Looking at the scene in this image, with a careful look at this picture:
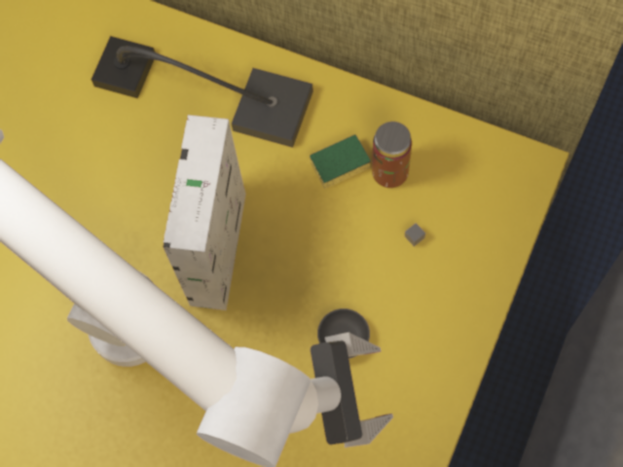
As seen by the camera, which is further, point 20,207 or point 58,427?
point 58,427

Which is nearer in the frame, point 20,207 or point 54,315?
point 20,207

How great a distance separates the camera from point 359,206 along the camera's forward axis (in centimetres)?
181.8

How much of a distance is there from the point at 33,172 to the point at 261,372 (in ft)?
2.790

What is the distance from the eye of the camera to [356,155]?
1.820 metres

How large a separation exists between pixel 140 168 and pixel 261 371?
775 mm

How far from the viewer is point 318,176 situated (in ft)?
5.991

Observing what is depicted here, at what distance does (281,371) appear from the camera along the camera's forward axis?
1.168 metres

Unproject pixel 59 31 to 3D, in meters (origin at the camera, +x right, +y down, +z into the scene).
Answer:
(-0.449, -0.361, 1.961)

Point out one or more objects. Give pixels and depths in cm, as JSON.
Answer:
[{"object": "jar", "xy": [391, 154], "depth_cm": 170.5}, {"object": "block", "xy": [415, 234], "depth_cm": 177.1}]

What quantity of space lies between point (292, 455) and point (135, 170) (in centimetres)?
55.1

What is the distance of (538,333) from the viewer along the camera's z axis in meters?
2.662

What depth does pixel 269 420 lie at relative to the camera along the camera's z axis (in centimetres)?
115.3

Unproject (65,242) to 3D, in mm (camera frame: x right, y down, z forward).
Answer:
(-267, 10, 1194)

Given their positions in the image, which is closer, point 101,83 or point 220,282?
point 220,282

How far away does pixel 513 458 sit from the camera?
2.556 metres

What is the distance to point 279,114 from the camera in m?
1.849

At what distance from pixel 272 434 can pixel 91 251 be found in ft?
0.915
